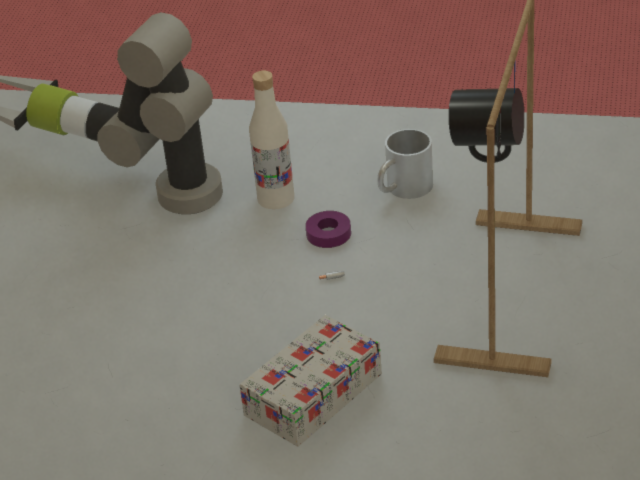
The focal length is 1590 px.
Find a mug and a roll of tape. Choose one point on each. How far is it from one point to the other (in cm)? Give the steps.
Mug: pixel (407, 164), depth: about 248.6 cm
Roll of tape: pixel (328, 222), depth: about 247.7 cm
Gap across the image: about 15.3 cm
Depth gap = 248.6 - 247.7 = 0.9 cm
Total distance = sqrt(gap across the image^2 + depth gap^2) = sqrt(15.3^2 + 0.9^2) = 15.3 cm
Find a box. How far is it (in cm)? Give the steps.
Location: (311, 380)
Edge pixels: (259, 423), (362, 334)
Apparent size = sqrt((362 - 259)^2 + (423 - 334)^2) = 136 px
Actual size: about 18.8 cm
Distance = focal length * actual size / apparent size = 1590 * 18.8 / 136 = 219.8 cm
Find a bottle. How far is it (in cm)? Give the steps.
Location: (270, 147)
Edge pixels: (250, 142), (288, 138)
Apparent size = sqrt((288 - 250)^2 + (142 - 138)^2) = 38 px
Actual size: about 5.9 cm
Distance = focal length * actual size / apparent size = 1590 * 5.9 / 38 = 246.9 cm
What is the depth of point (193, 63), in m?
4.268
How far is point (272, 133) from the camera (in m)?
2.445
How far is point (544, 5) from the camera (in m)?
4.373
